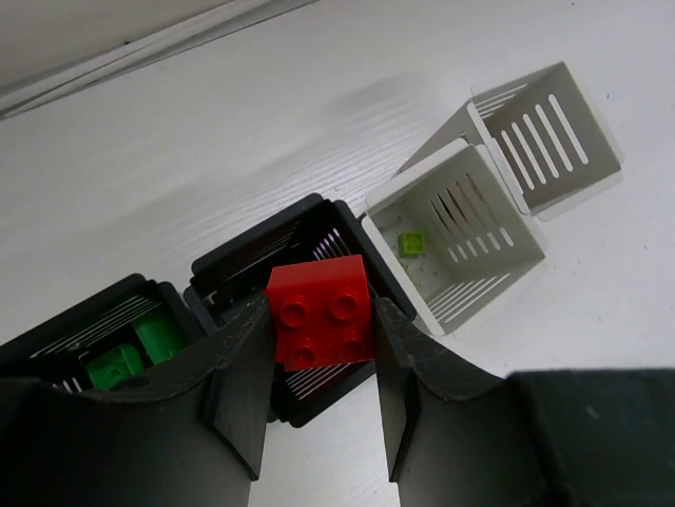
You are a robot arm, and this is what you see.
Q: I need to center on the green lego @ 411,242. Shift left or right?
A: right
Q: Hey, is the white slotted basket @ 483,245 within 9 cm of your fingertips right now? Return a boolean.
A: false
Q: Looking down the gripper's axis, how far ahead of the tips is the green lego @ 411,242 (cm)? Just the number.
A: 12
